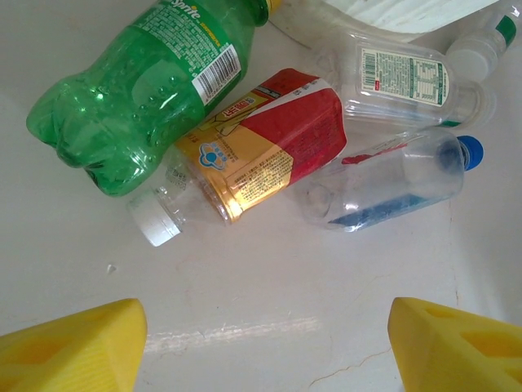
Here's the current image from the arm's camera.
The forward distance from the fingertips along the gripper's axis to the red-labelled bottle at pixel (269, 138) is 10 cm.
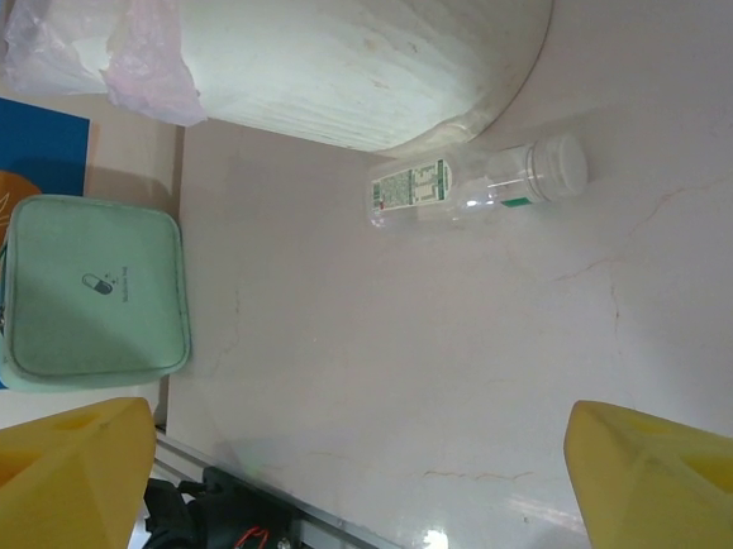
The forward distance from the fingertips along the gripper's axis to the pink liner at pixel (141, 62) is 15 cm.
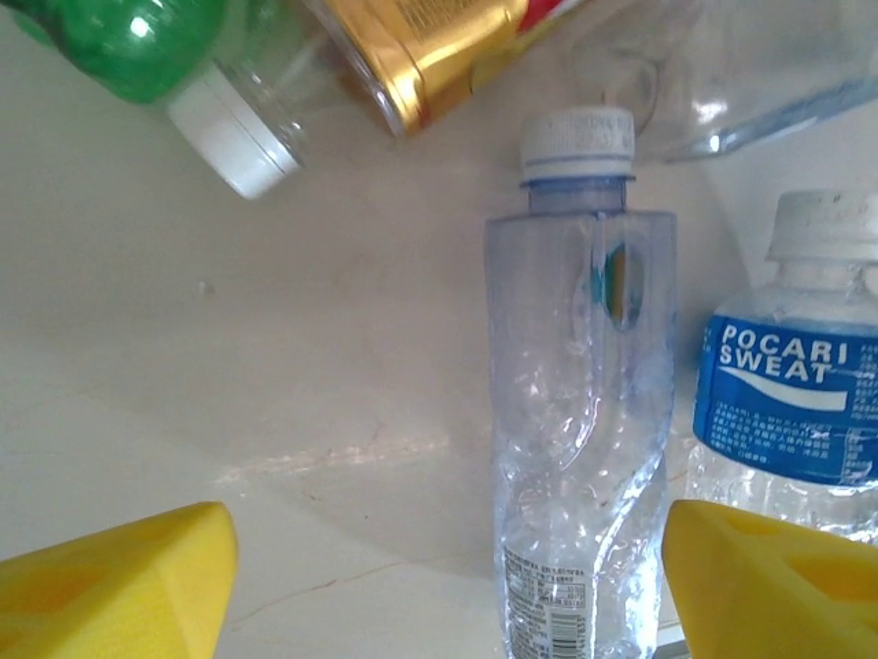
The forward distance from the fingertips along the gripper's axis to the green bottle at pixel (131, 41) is 6 cm.
